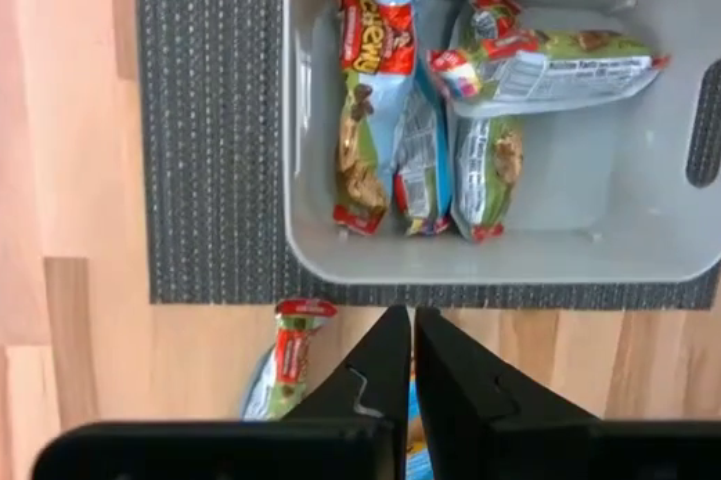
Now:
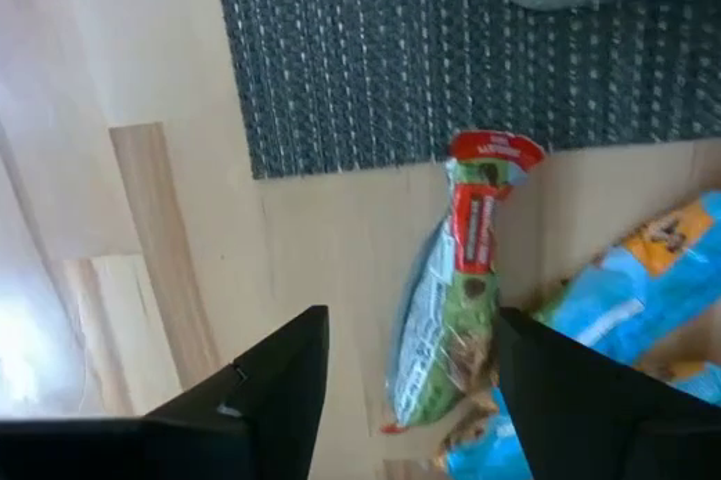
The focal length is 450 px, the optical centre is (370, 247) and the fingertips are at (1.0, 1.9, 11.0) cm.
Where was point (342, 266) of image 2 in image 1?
[206, 366]
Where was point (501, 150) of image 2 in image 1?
[311, 308]
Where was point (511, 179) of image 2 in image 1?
[315, 326]
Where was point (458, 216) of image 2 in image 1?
[279, 348]
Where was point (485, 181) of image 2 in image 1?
[295, 330]
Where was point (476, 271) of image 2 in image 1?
[289, 381]
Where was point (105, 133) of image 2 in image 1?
[40, 259]
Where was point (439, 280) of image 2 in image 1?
[267, 383]
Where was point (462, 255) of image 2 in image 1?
[280, 371]
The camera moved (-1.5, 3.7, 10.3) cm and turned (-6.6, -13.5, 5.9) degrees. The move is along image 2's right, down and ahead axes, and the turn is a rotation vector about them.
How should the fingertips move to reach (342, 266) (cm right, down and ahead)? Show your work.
Match in image 1: (206, 366)
Lens distortion: small
With the camera's turn undone = (206, 366) rotated by (6.6, 13.5, -5.9) degrees = (330, 317)
Shift in y = 317 - 266 = 51 px
Pixels from centre = 317 - 247 = 70 px
Depth = (focal length * move down - pixels from centre * move ahead) / shift = (450 * 3.7 - 70 * 10.3) / 51 = (1665 - 721) / 51 = 944 / 51 = 18.5 cm
Right of the camera = (x - centre x) * depth / focal length = (342 - 370) * 18.5 / 450 = -1.2 cm
Down from the camera = (y - centre y) * depth / focal length = (266 - 247) * 18.5 / 450 = 0.8 cm
From the fingertips = (right, down, depth) - fingertips = (-1.2, 0.8, 18.5) - (1.0, 1.9, 11.0) = (-2.2, -1.1, 7.5) cm
Between the fingers? no
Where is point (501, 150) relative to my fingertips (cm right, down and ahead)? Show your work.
Match in image 1: (311, 308)
Lens distortion: small
With the camera's turn undone = (311, 308) rotated by (6.6, 13.5, -5.9) degrees = (421, 256)
Shift in y = 256 - 150 = 106 px
Pixels from centre = 256 - 247 = 9 px
Depth = (focal length * move down - pixels from centre * move ahead) / shift = (450 * 3.7 - 9 * 10.3) / 106 = (1665 - 92.7) / 106 = 1572.3 / 106 = 14.8 cm
Right of the camera = (x - centre x) * depth / focal length = (501 - 370) * 14.8 / 450 = 4.3 cm
Down from the camera = (y - centre y) * depth / focal length = (150 - 247) * 14.8 / 450 = -3.2 cm
From the fingertips = (right, down, depth) - fingertips = (4.3, -3.2, 14.8) - (1.0, 1.9, 11.0) = (3.3, -5.1, 3.8) cm
Between the fingers? no
